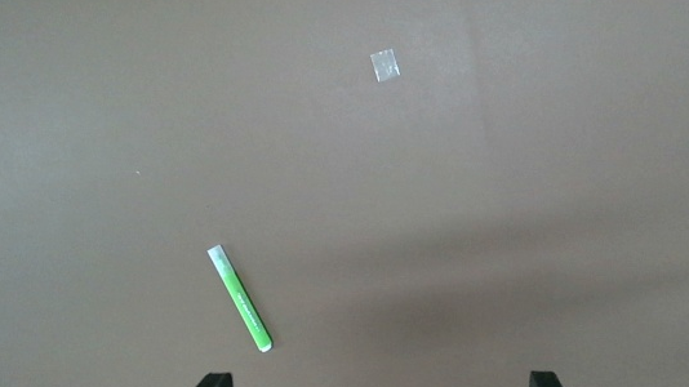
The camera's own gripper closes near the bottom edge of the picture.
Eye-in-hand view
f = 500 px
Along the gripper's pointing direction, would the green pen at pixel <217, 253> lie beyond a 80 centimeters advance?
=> nope
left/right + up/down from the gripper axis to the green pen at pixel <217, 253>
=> Go 21.2 centimeters left and 3.9 centimeters down.
